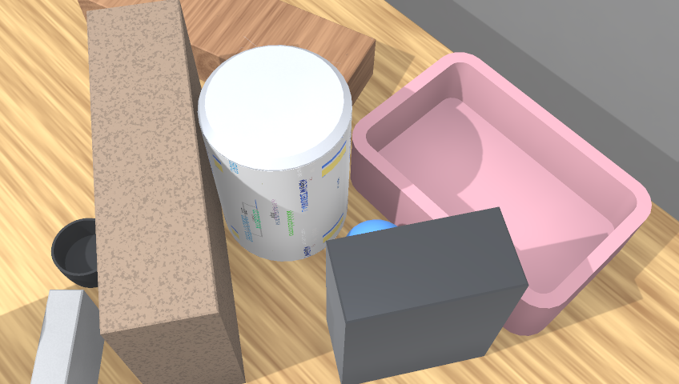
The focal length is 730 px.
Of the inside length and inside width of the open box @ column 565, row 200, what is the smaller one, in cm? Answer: 8.6
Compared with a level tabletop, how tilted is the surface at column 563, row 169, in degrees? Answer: 90
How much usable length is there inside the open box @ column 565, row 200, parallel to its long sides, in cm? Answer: 13.5
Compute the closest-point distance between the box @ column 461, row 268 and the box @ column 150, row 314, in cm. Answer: 4.9
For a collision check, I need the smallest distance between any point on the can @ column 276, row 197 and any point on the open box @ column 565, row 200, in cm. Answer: 0.7
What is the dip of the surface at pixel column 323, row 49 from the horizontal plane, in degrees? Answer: 0
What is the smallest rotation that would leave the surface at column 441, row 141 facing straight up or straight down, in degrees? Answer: 0
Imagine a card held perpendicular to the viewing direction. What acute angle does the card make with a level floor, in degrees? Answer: 29
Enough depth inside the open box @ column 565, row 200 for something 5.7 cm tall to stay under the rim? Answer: No
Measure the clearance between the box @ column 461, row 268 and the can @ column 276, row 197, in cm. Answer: 3.8
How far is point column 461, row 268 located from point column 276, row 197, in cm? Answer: 9.8
